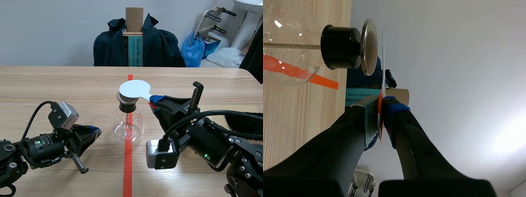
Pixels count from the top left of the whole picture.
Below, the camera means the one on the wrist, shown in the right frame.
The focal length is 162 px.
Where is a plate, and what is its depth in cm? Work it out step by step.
Position in the image: (368, 46)
Opposite edges: (369, 19), (369, 75)
Apparent span = 75 - 19 = 56 px
Physical span ≈ 4.7 cm
Distance = focal length × physical span / apparent span = 162 × 4.7 / 56 = 13.6 cm
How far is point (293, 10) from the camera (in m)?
0.26
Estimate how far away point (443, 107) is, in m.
1.21
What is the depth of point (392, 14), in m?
0.85
